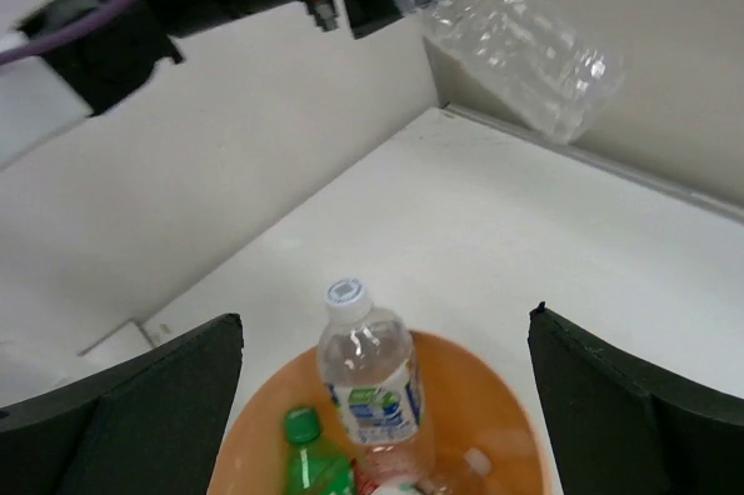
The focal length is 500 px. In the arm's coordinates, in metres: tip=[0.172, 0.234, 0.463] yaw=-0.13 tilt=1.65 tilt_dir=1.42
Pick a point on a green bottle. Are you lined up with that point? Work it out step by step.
Green bottle: pixel (320, 490)
Where the gripper would land if lowered straight down: below the picture
Gap right in the picture ≈ -0.129 m
Gap up in the picture ≈ 0.054 m
Picture right, in the arm's axes = (cos(yaw), sin(yaw)) = (cos(-0.13), sin(-0.13)) = (0.992, -0.130)
Picture up, in the arm's axes = (-sin(yaw), cos(yaw)) = (0.130, 0.992)
Move = gap right * picture right + gap up * picture up = -0.129 * (0.992, -0.130) + 0.054 * (0.130, 0.992) = (-0.121, 0.070) m
New position = tip + move = (0.172, 0.234) + (-0.121, 0.070) = (0.051, 0.304) m
Length of the move = sqrt((-0.121)^2 + 0.070^2) = 0.140 m
Lined up (within 0.02 m)? 0.140 >= 0.02, so no
